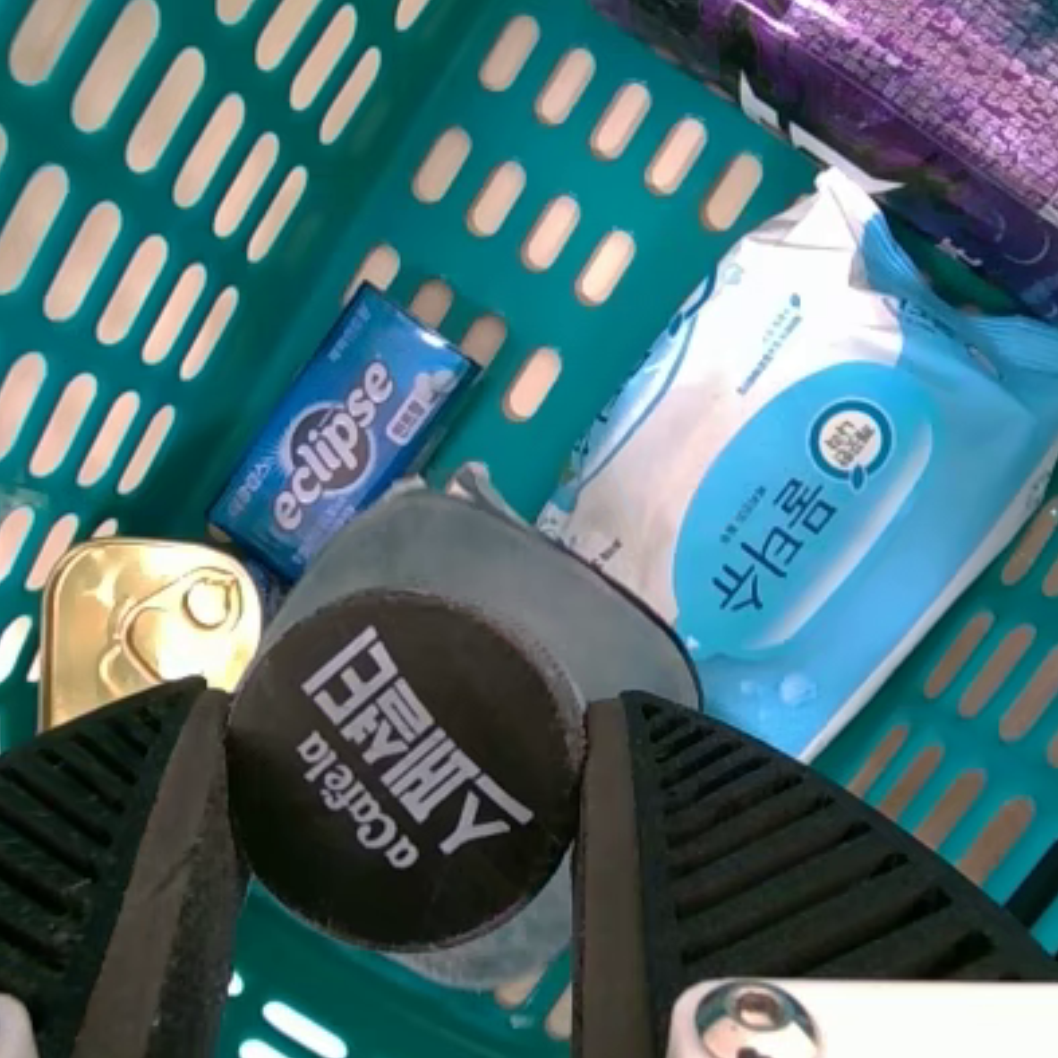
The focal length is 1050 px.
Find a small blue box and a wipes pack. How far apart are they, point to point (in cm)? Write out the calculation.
Small blue box: pixel (345, 433), depth ≈ 27.3 cm
Wipes pack: pixel (833, 465), depth ≈ 25.1 cm
Difference across the image ≈ 12.1 cm
Depth difference = 27.3 − 25.1 = 2.2 cm
Straight-line distance = √(difference across the image² + depth difference²) = √(12.1² + 2.2²) = 12.3 cm
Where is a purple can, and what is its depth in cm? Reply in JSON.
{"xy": [968, 116], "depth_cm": 22.9}
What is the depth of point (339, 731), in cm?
11.5
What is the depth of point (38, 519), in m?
0.245
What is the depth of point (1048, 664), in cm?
22.5
